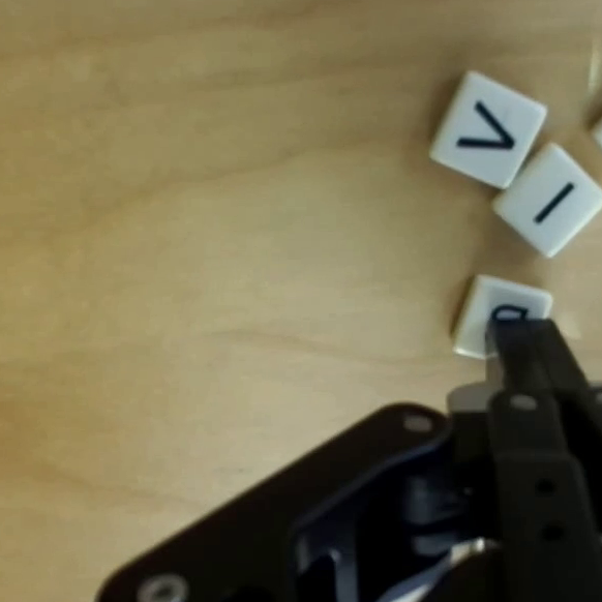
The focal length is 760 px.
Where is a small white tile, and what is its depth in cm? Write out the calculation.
Pixel: (553, 198)
Edge pixels: (520, 233), (580, 169)
Apparent size = √((580 - 520)² + (233 - 169)²) = 88 px
True size ≈ 1.8 cm
Depth = focal length · true size / apparent size = 760 · 1.8 / 88 = 15.5 cm
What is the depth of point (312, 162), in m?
0.153
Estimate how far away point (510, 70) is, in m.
0.151
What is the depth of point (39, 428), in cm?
16.8
